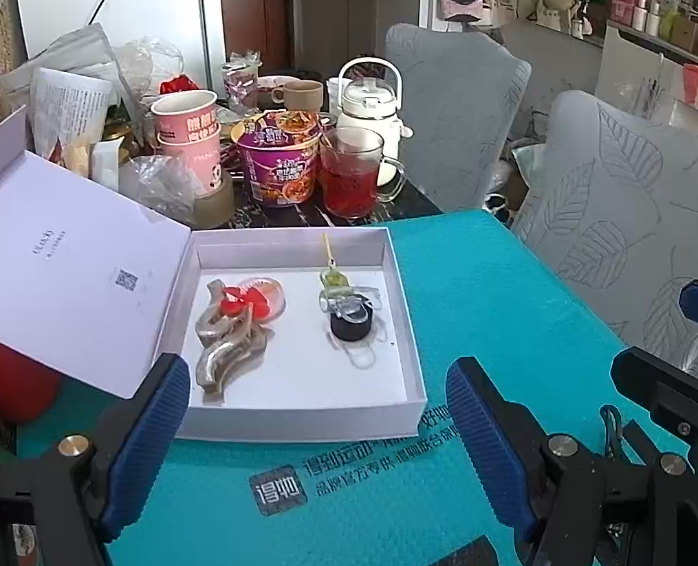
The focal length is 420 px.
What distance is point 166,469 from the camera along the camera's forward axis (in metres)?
0.304

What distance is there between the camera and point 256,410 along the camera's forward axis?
29.7 centimetres

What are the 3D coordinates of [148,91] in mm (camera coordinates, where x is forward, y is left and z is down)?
(635, 356, -339)

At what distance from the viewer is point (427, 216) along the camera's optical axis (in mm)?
564

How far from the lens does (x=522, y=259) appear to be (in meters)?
0.503

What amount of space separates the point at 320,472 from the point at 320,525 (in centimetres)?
4.6

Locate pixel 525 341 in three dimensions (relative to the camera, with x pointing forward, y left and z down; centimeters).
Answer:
(41.9, -18.7, 6.4)

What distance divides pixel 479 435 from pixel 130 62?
771 millimetres

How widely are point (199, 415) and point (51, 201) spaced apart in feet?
0.834

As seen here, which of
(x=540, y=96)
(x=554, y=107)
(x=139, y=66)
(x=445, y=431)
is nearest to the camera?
(x=445, y=431)

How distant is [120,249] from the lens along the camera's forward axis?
0.358 m

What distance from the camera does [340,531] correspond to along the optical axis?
280mm

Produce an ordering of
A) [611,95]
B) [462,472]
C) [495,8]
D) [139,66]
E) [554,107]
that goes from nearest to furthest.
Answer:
[462,472]
[554,107]
[139,66]
[611,95]
[495,8]

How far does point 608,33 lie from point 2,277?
1.935m

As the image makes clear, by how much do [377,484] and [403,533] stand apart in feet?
0.155

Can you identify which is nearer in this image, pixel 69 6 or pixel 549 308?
pixel 549 308

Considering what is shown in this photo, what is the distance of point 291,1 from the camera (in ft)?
10.503

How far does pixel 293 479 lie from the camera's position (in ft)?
1.022

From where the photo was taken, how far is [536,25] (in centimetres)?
184.3

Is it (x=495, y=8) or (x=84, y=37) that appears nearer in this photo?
(x=84, y=37)

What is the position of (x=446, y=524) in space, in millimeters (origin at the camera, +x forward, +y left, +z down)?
(285, -79, 189)

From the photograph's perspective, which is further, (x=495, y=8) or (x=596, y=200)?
(x=495, y=8)

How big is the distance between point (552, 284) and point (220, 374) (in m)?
0.388
